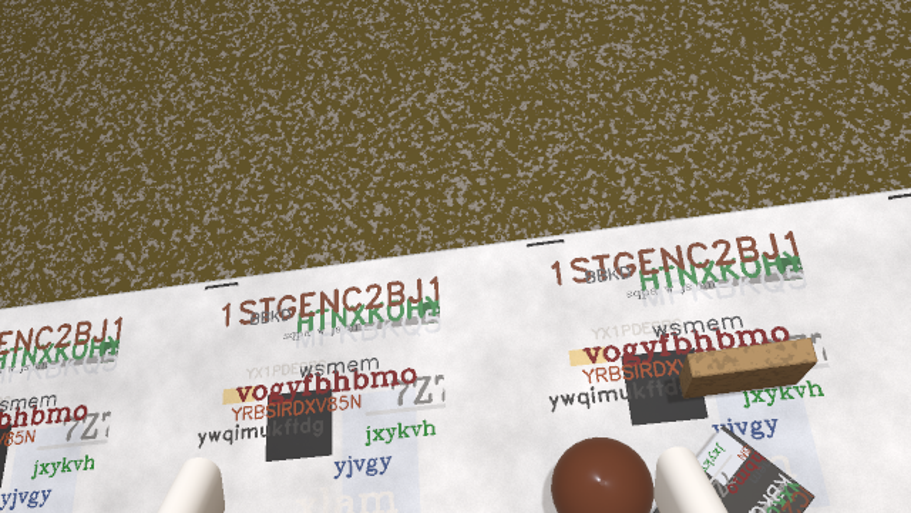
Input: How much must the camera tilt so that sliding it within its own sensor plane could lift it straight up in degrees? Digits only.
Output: 64
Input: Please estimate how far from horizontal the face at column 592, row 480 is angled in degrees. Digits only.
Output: 10
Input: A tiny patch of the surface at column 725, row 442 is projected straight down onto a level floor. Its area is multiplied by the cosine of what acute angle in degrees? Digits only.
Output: 0
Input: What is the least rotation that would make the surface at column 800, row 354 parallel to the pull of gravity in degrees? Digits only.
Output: 89
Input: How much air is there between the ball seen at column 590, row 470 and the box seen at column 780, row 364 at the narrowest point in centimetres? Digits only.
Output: 5
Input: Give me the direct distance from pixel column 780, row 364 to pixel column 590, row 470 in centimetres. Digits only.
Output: 12
